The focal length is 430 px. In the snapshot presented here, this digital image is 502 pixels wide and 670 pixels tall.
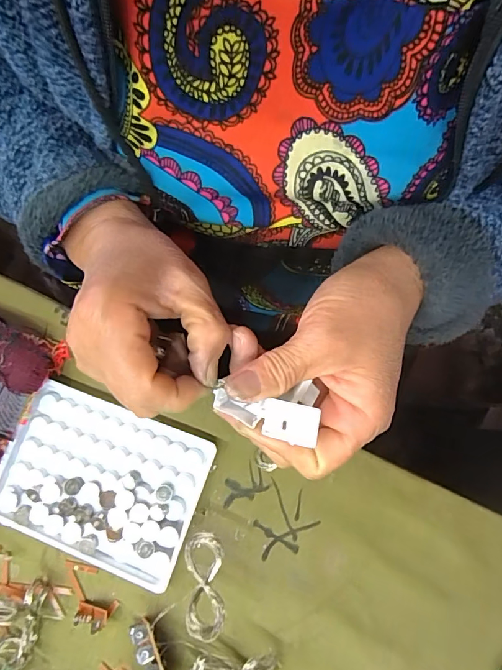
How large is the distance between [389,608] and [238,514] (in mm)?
101

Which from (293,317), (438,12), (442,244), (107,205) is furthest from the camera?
(293,317)

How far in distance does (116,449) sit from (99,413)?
1.05 inches

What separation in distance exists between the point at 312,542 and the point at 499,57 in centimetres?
25.8

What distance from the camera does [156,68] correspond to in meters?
0.204

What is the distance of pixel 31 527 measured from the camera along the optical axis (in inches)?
10.28

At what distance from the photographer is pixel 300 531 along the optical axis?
0.263m

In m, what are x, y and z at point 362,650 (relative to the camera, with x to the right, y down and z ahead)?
(0.064, 0.182, 0.247)

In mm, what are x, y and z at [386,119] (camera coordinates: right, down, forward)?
(69, -110, 222)

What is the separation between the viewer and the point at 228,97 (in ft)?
0.737

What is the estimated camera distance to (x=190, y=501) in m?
0.264

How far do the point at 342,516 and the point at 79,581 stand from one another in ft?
0.556

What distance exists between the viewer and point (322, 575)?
0.256m

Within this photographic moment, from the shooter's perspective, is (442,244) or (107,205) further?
(107,205)

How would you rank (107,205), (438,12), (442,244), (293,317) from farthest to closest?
(293,317) → (107,205) → (442,244) → (438,12)

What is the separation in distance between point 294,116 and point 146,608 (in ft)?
0.993

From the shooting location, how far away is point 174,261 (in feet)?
0.729

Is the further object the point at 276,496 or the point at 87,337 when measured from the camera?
the point at 276,496

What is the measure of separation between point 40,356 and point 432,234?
0.245 meters

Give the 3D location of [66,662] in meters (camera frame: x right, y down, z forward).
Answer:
(-0.113, 0.199, 0.254)

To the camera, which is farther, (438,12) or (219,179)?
(219,179)

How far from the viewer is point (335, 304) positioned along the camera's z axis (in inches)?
8.30

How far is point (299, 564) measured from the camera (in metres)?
0.259
